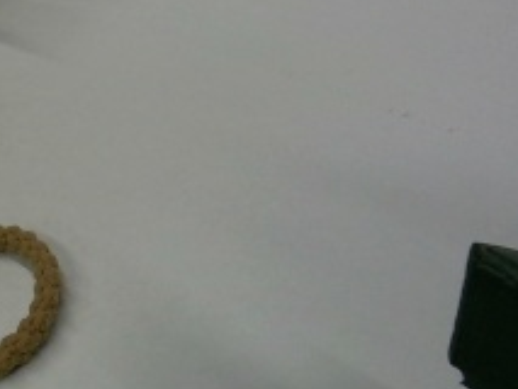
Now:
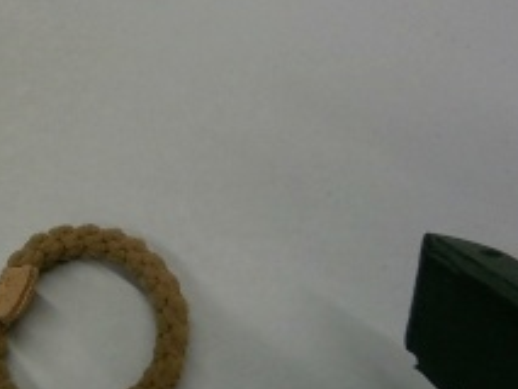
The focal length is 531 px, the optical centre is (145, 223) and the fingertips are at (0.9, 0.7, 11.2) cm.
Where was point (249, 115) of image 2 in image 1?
[133, 141]
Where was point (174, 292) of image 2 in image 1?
[51, 267]
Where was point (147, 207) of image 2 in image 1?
[46, 213]
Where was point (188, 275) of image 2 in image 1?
[68, 257]
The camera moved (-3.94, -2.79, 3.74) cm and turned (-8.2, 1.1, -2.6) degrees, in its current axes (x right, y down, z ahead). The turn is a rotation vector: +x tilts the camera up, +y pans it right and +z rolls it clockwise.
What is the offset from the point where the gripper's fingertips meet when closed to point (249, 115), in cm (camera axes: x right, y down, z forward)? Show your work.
Match in image 1: (133, 141)
Lens distortion: small
Corrected for the turn = (133, 141) rotated by (8.2, -1.1, 2.6) degrees = (128, 60)
Shift in x = 128 - 249 = -121 px
Pixels from centre = 128 - 145 = -17 px
Depth = (focal length * move right - pixels from centre * move ahead) / shift = (531 * (-3.94) - (-17) * 3.74) / (-121) = (-2092.14 - (-63.58)) / (-121) = -2028.56 / (-121) = 16.8 cm
Right of the camera = (x - centre x) * depth / focal length = (249 - 145) * 16.8 / 531 = 3.3 cm
Down from the camera = (y - centre y) * depth / focal length = (115 - 223) * 16.8 / 531 = -3.4 cm
Offset = (right, down, depth) - fingertips = (3.3, -3.4, 16.8) - (0.9, 0.7, 11.2) = (2.4, -4.1, 5.6) cm
Between the fingers? no
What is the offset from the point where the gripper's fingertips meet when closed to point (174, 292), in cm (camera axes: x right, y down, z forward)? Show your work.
Match in image 1: (51, 267)
Lens distortion: small
Corrected for the turn = (51, 267) rotated by (8.2, -1.1, 2.6) degrees = (40, 186)
Shift in x = 40 - 174 = -134 px
Pixels from centre = 40 - 145 = -105 px
Depth = (focal length * move right - pixels from centre * move ahead) / shift = (531 * (-3.94) - (-105) * 3.74) / (-134) = (-2092.14 - (-392.7)) / (-134) = -1699.44 / (-134) = 12.7 cm
Right of the camera = (x - centre x) * depth / focal length = (174 - 145) * 12.7 / 531 = 0.7 cm
Down from the camera = (y - centre y) * depth / focal length = (292 - 223) * 12.7 / 531 = 1.7 cm
Offset = (right, down, depth) - fingertips = (0.7, 1.7, 12.7) - (0.9, 0.7, 11.2) = (-0.2, 1.0, 1.5) cm
Between the fingers? maybe
